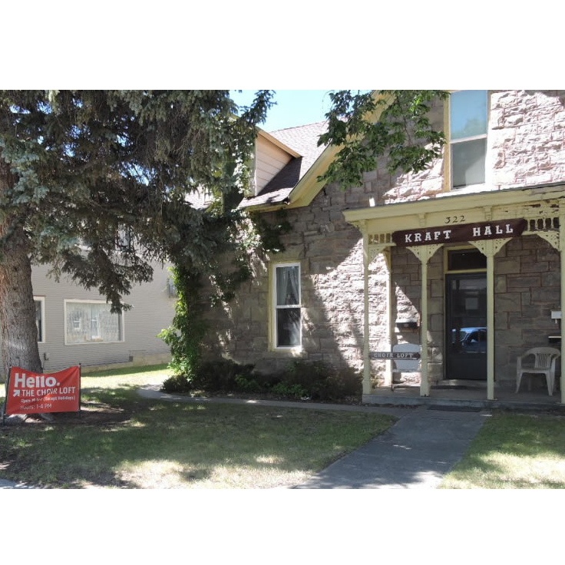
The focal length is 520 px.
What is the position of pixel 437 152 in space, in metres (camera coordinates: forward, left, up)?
(9.33, -2.80, 2.35)

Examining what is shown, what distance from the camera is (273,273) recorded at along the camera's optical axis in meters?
12.2

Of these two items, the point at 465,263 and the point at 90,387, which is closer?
the point at 465,263

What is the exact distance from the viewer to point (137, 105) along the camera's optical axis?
262 inches

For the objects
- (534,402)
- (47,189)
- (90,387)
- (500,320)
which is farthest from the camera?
(90,387)

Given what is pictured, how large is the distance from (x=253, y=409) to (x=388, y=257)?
417 centimetres

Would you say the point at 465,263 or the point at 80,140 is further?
the point at 465,263

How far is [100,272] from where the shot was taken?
36.6ft

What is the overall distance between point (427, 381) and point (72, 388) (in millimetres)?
6173

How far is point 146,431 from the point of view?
775 cm

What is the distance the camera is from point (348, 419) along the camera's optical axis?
8.34 meters

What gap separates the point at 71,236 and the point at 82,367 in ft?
37.4

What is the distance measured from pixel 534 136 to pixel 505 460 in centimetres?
629

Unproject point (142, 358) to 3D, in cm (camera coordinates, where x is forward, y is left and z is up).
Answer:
(1988, 538, -290)

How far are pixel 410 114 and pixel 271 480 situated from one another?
5.91m

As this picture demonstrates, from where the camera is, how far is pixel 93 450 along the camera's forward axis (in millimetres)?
6598

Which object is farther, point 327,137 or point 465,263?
point 465,263

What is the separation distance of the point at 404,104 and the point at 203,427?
6183 millimetres

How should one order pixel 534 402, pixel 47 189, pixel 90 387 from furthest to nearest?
pixel 90 387 > pixel 534 402 > pixel 47 189

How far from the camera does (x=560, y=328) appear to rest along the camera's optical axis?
9.30 m

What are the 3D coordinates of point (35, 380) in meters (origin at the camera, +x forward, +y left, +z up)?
(8.27, 3.94, -1.56)

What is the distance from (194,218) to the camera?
10.1 meters

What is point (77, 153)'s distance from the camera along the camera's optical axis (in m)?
8.33
